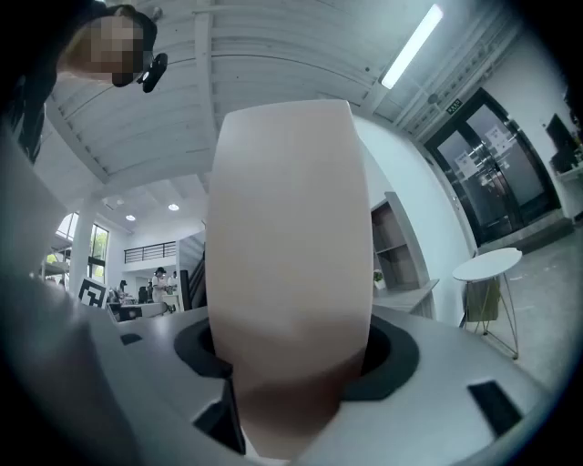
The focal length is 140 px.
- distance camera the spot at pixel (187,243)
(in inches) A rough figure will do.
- 131in, roughly.
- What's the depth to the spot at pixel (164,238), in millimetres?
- 4739mm or so.
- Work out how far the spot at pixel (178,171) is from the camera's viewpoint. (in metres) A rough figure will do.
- 1.54m.
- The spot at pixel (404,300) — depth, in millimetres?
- 517mm or so.
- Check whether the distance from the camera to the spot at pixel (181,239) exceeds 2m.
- yes
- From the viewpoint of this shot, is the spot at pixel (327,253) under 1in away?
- no
